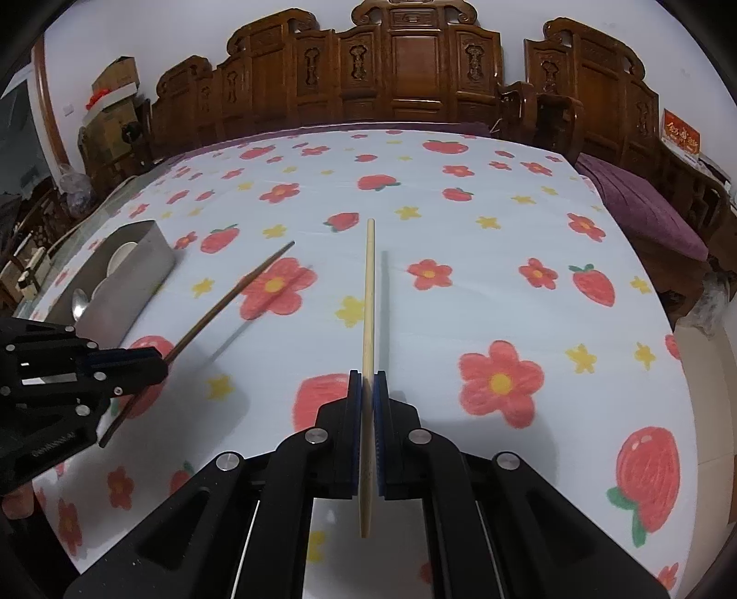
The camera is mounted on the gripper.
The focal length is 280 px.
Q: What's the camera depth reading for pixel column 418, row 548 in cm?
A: Measured from the camera, pixel column 418, row 548 is 9.8 cm away.
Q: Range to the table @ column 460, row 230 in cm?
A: The distance from the camera to the table @ column 460, row 230 is 24.7 cm.
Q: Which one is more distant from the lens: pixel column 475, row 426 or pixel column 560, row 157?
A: Of pixel column 475, row 426 and pixel column 560, row 157, the one farther from the camera is pixel column 560, row 157.
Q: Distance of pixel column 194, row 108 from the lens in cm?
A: The camera's distance to pixel column 194, row 108 comes out to 112.0 cm.
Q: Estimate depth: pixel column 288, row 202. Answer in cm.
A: The depth of pixel column 288, row 202 is 31.6 cm.
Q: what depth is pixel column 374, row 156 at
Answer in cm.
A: The camera is separated from pixel column 374, row 156 by 39.4 cm.
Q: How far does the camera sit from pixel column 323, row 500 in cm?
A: The depth of pixel column 323, row 500 is 11.8 cm.
